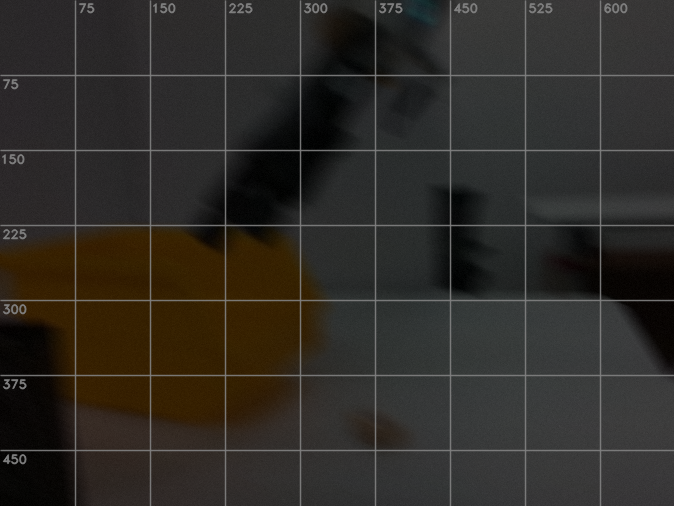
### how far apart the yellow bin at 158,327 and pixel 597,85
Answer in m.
2.60 metres.

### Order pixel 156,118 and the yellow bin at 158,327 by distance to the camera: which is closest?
The yellow bin at 158,327.

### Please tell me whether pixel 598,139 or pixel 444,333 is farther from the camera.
Pixel 598,139.

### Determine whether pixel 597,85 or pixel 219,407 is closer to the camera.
Pixel 219,407.

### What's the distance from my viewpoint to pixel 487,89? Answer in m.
2.72 metres.

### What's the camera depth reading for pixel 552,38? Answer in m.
2.62 metres.

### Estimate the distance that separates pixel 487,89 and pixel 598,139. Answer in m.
0.50 metres.

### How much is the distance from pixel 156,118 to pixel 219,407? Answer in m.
0.52 metres.

